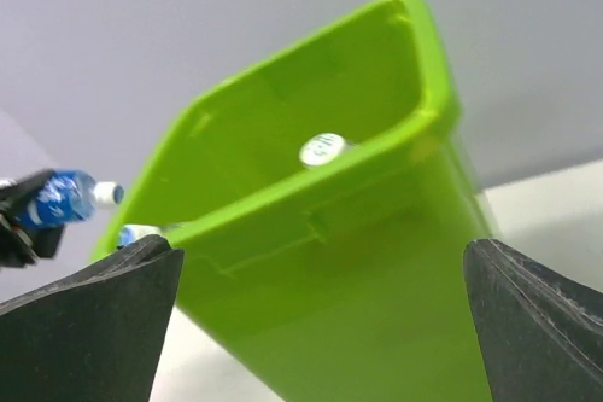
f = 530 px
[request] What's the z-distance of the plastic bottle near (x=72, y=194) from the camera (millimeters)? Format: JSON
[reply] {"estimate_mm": 606}
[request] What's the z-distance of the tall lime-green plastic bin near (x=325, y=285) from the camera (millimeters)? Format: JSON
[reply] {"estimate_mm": 385}
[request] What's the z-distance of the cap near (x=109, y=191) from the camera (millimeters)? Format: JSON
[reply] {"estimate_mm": 627}
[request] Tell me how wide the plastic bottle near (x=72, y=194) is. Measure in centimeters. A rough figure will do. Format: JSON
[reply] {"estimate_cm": 6}
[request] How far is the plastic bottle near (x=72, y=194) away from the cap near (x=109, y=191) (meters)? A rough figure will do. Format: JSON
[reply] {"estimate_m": 0.04}
